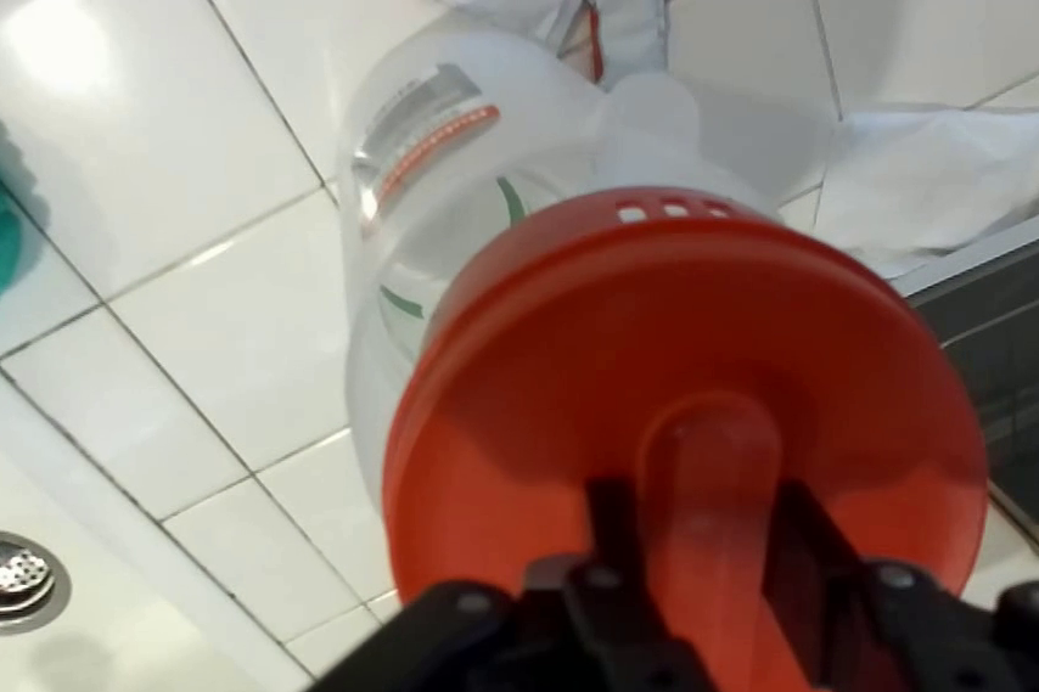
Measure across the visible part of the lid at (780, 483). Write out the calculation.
Real span ~ 11.3 cm
Opposite edges: (428, 346), (973, 559)
Span in the image = sqrt((973 - 428)**2 + (559 - 346)**2) = 585 px
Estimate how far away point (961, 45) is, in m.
0.411
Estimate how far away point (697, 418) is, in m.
0.152
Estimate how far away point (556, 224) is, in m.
0.164
